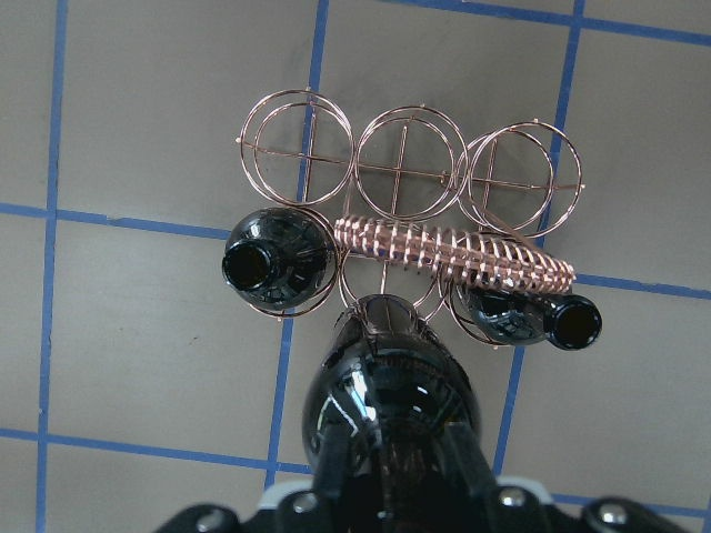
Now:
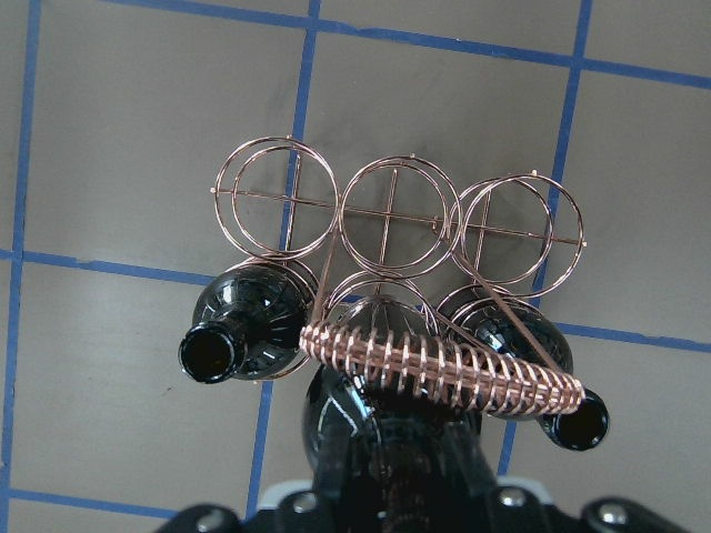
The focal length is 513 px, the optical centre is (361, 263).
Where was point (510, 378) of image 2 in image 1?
[512, 260]
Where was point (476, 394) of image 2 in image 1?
[481, 272]
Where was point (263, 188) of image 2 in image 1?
[281, 146]
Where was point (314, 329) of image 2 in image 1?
[346, 222]
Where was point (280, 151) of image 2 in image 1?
[297, 108]
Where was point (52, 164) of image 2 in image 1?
[82, 127]
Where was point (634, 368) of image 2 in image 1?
[633, 313]
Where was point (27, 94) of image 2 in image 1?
[57, 60]
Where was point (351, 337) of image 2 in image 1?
[378, 226]
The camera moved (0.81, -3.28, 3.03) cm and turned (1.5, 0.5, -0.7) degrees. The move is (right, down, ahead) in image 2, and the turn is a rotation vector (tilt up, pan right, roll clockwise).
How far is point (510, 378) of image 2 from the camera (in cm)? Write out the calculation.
Match in image 1: (512, 260)
Lens distortion: small
Without the rotation = (512, 260) rotated by (-1.5, -0.5, 0.7) degrees = (507, 275)
Shift in y = 275 - 378 = -103 px
Pixels from centre = 275 - 263 = 12 px
Depth = (focal length × move down - pixels from centre × move ahead) / shift = (513 × (-3.28) - 12 × 3.03) / (-103) = (-1682.64 - 36.36) / (-103) = -1719 / (-103) = 16.7 cm
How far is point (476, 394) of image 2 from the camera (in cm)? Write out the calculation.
Match in image 1: (481, 272)
Lens distortion: small
Without the rotation = (481, 272) rotated by (-1.5, -0.5, 0.7) degrees = (476, 287)
Shift in y = 287 - 394 = -107 px
Pixels from centre = 287 - 263 = 24 px
Depth = (focal length × move down - pixels from centre × move ahead) / shift = (513 × (-3.28) - 24 × 3.03) / (-107) = (-1682.64 - 72.72) / (-107) = -1755.36 / (-107) = 16.4 cm
